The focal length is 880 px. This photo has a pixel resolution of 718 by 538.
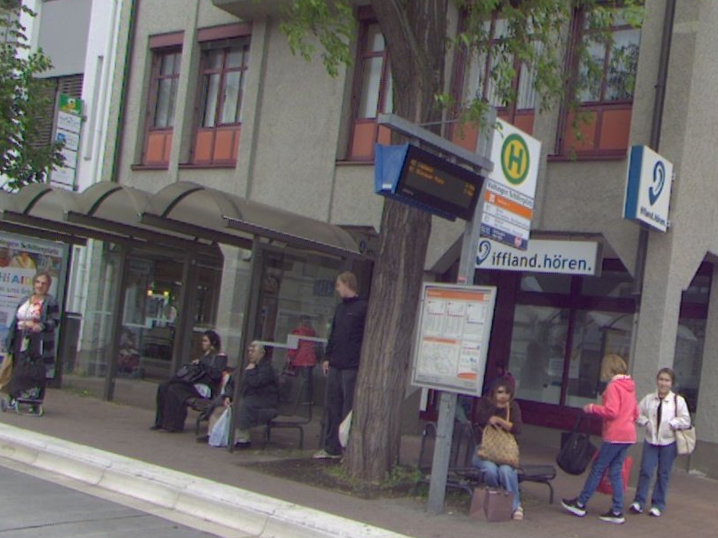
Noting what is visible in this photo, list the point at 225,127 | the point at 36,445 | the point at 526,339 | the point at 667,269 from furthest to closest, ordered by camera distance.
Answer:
the point at 225,127 > the point at 526,339 > the point at 667,269 > the point at 36,445

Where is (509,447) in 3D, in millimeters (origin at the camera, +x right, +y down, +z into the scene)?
(1330, 1526, 7696)

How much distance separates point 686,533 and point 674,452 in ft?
2.92

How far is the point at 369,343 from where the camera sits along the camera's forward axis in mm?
8809

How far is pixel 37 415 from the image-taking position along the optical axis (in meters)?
11.1

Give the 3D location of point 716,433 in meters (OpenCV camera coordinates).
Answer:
(5.04, 2.21, 11.68)

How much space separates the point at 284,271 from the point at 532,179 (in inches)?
559

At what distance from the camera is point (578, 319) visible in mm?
16342

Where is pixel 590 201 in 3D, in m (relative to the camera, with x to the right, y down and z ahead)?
(2.99, -0.88, 11.26)

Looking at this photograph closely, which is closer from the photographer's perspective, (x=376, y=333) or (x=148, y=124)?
(x=376, y=333)

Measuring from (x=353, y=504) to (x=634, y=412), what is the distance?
2708 mm

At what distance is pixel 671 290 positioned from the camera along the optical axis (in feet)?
33.7

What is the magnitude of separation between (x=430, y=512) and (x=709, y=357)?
6.40 meters

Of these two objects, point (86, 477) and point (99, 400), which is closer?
point (86, 477)

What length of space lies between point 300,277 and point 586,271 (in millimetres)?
8037

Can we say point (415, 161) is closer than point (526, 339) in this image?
Yes

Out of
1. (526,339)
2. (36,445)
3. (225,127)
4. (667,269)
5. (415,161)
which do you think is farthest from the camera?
(225,127)

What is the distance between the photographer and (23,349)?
11100mm

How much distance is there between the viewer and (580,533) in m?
7.27

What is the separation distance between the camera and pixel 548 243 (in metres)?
12.9

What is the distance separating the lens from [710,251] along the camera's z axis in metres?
11.2

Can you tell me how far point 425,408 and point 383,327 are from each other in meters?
7.34

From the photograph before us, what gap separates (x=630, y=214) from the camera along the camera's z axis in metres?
9.70
